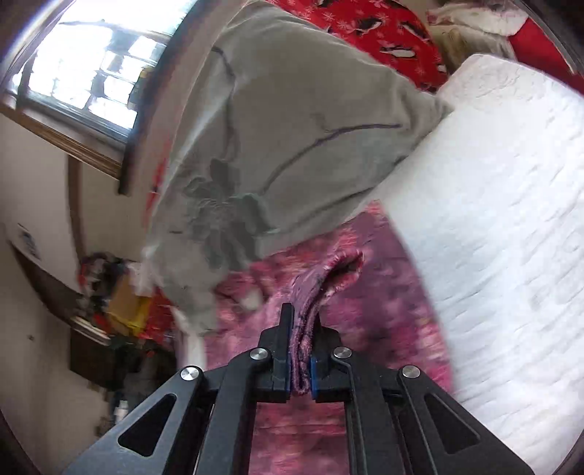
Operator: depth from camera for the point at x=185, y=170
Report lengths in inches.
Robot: 11.0
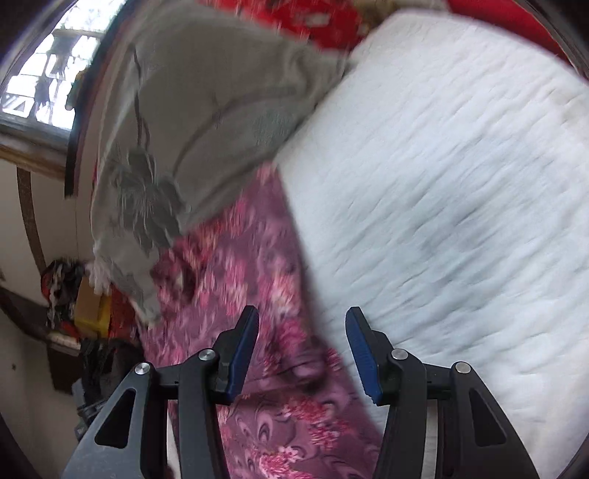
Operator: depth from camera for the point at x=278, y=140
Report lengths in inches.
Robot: 9.1
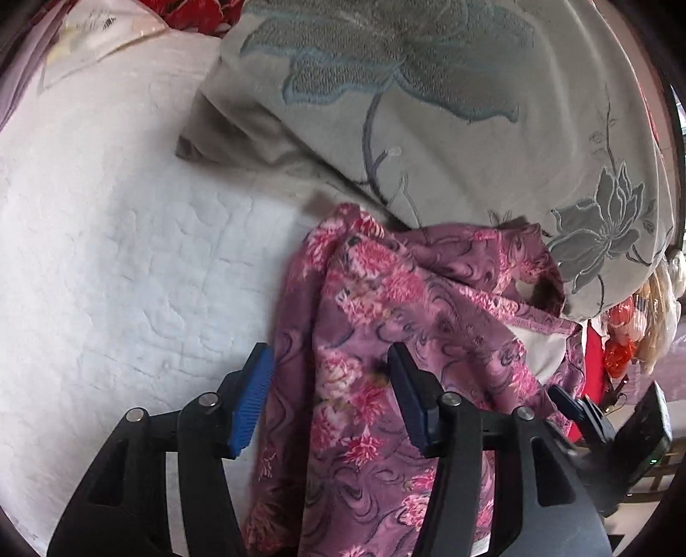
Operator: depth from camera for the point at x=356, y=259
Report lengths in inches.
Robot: 4.9
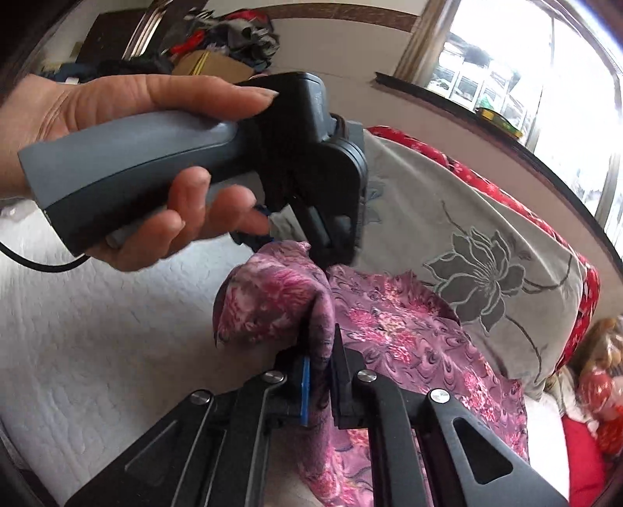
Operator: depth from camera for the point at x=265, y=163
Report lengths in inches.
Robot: 3.8
